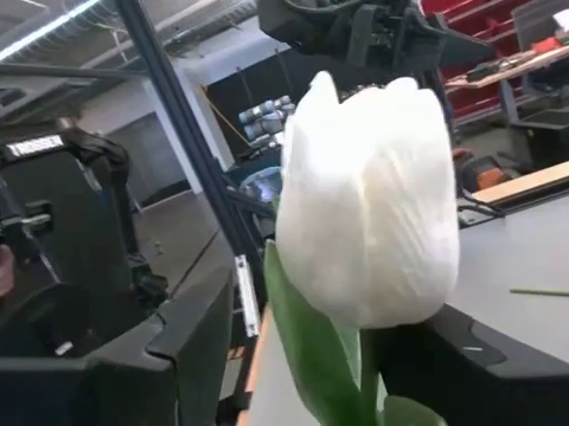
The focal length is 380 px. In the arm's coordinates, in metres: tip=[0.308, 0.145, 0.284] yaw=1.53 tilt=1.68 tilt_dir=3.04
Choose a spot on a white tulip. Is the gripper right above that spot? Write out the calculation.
White tulip: at (364, 201)
Spot straight below the gripper: below the picture
Gap right in the picture ≈ 0.019 m
Gap up in the picture ≈ -0.035 m, after correcting for the viewing angle (in raw pixels, the point is above the landing spot)
Picture right, in the arm's axes = (cos(yaw), sin(yaw)) = (cos(1.53), sin(1.53)) = (0.041, 0.999)
Picture up, in the arm's axes = (-sin(yaw), cos(yaw)) = (-0.999, 0.041)
Move = gap right × picture right + gap up × picture up = 0.019 × (0.041, 0.999) + (-0.035) × (-0.999, 0.041) = (0.036, 0.018) m
Target = tip + move = (0.308, 0.145) + (0.036, 0.018) = (0.344, 0.163) m
Distance to move = √(0.036² + 0.018²) = 0.040 m
Lined up (within 0.02 m)? 0.040 ≥ 0.02, so no
